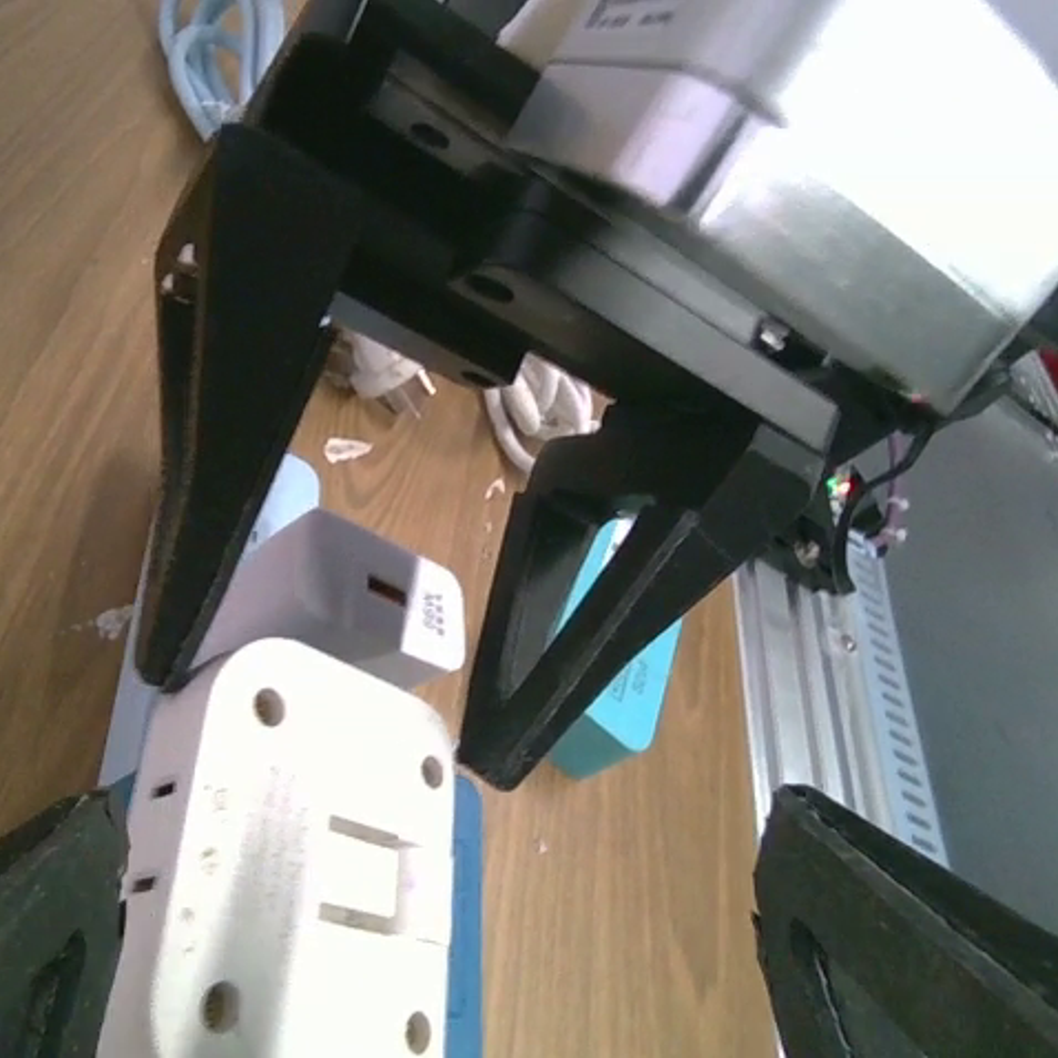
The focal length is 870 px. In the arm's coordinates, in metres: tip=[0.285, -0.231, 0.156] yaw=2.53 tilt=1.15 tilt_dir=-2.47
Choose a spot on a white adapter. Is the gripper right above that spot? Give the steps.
White adapter: pixel (288, 882)
Spot straight below the gripper: (288, 920)
Offset right in the image ≈ 0.000 m
Offset up in the image ≈ 0.005 m
Image right, in the arm's axes = (cos(yaw), sin(yaw)) = (cos(2.53), sin(2.53)) = (-0.819, 0.574)
Image up, in the arm's axes = (-sin(yaw), cos(yaw)) = (-0.574, -0.819)
Move = offset right × image right + offset up × image up = 0.000 × (-0.819, 0.574) + 0.005 × (-0.574, -0.819) = (-0.003, -0.004) m
Goal = tip + move = (0.285, -0.231) + (-0.003, -0.004) = (0.282, -0.235) m
Length of the move = √((-0.003)² + (-0.004)²) = 0.005 m
Lined up (within 0.02 m)? 0.005 < 0.02, so yes
